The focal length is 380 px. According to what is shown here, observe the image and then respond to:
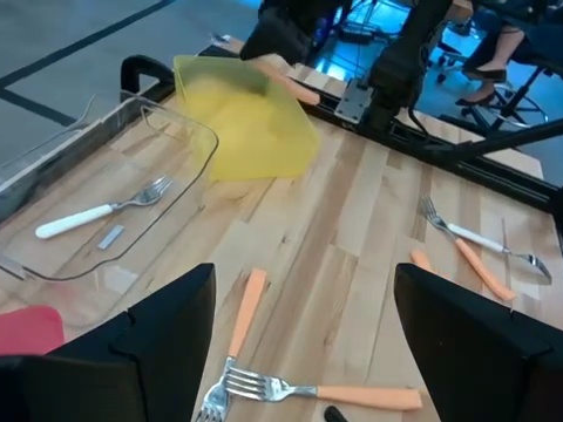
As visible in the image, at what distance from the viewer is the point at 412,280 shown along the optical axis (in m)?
0.10

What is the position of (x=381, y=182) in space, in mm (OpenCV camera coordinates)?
(169, -48, 648)

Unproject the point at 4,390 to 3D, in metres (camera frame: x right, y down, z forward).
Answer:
(-0.026, 0.017, 0.035)

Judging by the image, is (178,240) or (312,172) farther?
(312,172)

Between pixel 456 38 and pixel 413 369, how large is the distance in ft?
12.51

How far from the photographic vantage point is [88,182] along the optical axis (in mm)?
494

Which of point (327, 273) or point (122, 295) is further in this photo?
point (327, 273)

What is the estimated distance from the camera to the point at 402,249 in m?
0.55

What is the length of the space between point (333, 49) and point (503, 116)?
4.111ft

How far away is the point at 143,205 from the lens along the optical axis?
490mm

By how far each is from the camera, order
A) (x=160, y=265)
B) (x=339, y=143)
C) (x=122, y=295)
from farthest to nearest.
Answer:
(x=339, y=143), (x=160, y=265), (x=122, y=295)

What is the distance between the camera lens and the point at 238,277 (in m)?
0.45

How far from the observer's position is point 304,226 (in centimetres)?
53.6

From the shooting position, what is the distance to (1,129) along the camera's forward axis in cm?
164.7

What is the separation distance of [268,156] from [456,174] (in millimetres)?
386

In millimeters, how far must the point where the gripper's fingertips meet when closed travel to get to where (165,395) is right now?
51

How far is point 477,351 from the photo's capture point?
7.2 centimetres

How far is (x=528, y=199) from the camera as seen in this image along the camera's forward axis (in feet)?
2.32

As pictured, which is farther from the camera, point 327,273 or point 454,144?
point 454,144

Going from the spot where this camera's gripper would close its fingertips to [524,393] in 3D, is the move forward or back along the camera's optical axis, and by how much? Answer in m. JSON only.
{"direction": "back", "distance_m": 0.049}

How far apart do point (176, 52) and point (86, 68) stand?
0.60 m

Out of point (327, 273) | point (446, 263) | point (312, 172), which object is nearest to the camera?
point (327, 273)

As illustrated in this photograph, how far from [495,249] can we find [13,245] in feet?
2.15

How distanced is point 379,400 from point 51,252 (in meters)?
0.39

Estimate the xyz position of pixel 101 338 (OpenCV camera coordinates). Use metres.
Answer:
(-0.030, 0.021, 0.062)

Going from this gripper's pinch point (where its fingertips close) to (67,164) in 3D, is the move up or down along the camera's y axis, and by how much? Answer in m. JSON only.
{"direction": "up", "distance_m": 0.082}

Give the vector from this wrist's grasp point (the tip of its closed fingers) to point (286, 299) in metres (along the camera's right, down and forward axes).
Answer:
(-0.001, 0.084, 0.337)
